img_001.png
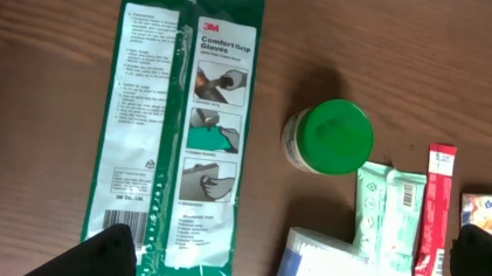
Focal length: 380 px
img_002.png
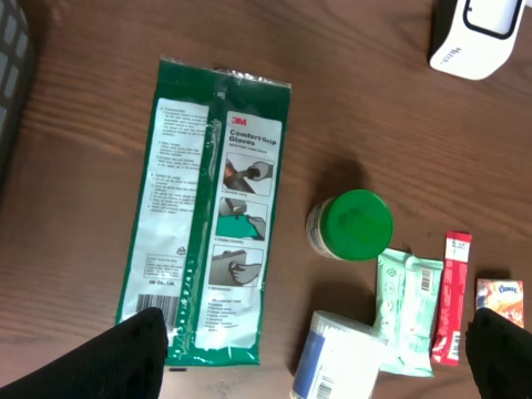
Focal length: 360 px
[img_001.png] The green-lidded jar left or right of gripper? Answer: right
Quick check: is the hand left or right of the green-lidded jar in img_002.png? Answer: left
